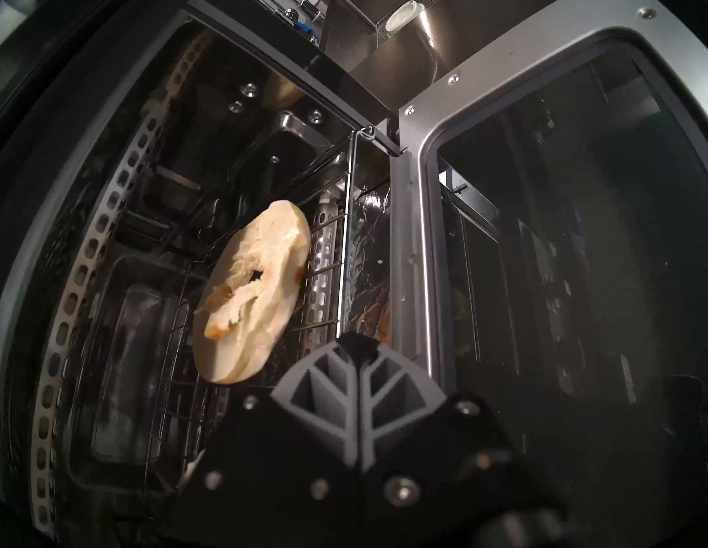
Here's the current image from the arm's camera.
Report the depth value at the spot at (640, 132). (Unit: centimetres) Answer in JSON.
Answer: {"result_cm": 12.3}
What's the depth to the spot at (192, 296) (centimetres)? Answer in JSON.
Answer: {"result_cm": 37.1}
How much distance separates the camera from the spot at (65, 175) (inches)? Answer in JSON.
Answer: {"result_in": 3.1}
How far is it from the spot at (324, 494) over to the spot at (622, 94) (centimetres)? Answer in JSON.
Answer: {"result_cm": 20.9}
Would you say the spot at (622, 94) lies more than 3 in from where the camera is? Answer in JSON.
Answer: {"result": true}
